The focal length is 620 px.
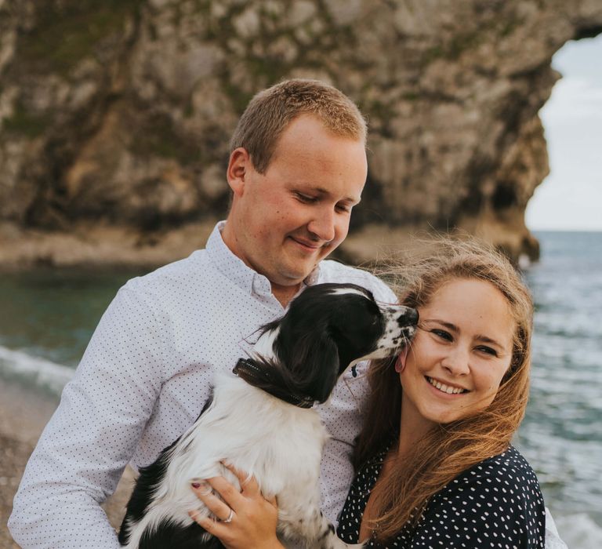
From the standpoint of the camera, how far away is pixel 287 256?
279 centimetres

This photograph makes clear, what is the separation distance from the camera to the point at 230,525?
2.23 m

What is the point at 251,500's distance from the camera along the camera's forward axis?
7.44 feet

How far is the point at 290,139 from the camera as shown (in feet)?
8.64

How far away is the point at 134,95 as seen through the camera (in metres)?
29.9

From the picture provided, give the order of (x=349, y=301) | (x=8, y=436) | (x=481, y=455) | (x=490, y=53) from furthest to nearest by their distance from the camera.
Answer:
1. (x=490, y=53)
2. (x=8, y=436)
3. (x=349, y=301)
4. (x=481, y=455)

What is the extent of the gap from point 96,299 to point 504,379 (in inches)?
791

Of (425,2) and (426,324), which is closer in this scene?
(426,324)

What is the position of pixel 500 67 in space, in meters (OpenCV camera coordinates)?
(9.36, -9.69, 28.88)

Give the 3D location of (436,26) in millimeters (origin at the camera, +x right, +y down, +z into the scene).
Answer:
(6446, -11827, 29344)

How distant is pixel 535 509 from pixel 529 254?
4121cm

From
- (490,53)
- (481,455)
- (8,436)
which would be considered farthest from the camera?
(490,53)

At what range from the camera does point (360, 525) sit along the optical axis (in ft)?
8.62

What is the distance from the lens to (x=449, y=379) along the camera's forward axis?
2.46 meters

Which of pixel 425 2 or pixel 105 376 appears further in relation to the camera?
pixel 425 2

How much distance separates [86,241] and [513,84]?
71.3 feet

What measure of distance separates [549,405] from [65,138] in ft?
82.2

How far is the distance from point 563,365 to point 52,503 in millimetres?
14824

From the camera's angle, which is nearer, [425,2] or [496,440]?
[496,440]

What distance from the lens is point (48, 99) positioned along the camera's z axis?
92.8 feet

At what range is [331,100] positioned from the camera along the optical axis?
8.95 ft

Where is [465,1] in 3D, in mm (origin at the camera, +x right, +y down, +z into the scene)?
(7682, -12743, 28797)

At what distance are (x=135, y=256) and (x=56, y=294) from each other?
27.2 ft
